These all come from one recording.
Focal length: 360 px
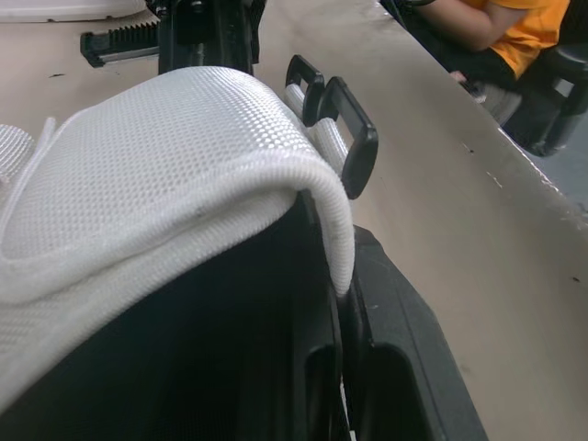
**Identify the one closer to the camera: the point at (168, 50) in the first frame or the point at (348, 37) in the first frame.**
the point at (168, 50) in the first frame

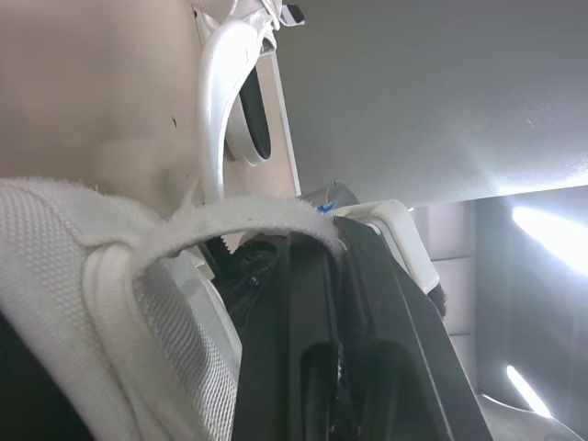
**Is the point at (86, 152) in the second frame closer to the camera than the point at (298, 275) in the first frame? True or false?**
false

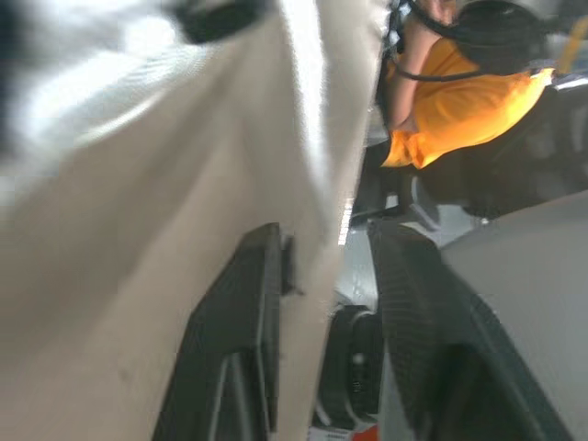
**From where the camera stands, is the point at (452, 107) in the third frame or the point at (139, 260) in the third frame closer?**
the point at (139, 260) in the third frame

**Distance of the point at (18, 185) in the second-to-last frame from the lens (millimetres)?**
66 mm

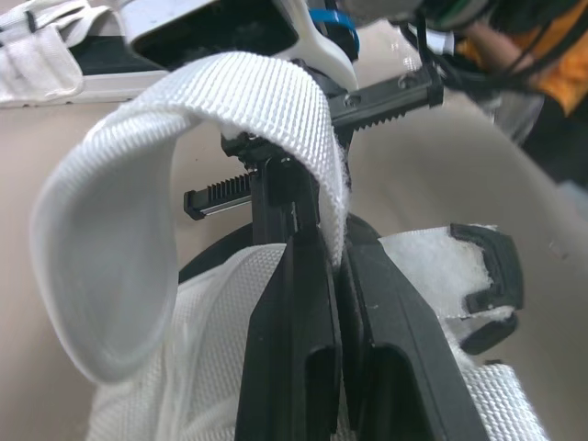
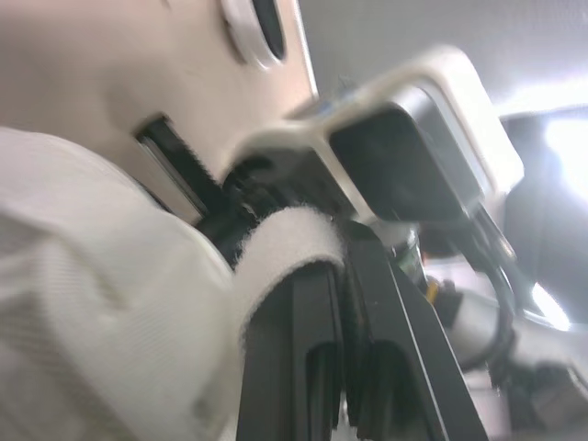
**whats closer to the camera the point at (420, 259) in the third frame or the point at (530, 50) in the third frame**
the point at (420, 259) in the third frame

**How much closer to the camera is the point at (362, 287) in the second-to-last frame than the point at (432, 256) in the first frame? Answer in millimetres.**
74 mm

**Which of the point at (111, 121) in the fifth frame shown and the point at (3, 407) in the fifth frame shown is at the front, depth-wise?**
the point at (3, 407) in the fifth frame shown

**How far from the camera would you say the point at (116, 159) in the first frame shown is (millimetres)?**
66 mm

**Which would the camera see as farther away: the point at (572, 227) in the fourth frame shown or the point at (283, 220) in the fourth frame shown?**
the point at (572, 227) in the fourth frame shown

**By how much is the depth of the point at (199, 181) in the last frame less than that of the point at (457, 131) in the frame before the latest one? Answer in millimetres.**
115 mm

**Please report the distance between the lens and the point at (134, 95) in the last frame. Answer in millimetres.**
160 mm

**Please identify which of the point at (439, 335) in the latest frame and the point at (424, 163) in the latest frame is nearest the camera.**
the point at (439, 335) in the latest frame

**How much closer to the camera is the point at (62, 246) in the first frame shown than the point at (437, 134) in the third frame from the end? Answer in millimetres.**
831 mm

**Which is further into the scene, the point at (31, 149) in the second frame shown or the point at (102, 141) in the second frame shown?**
the point at (102, 141) in the second frame shown

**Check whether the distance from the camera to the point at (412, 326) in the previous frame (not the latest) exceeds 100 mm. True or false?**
false

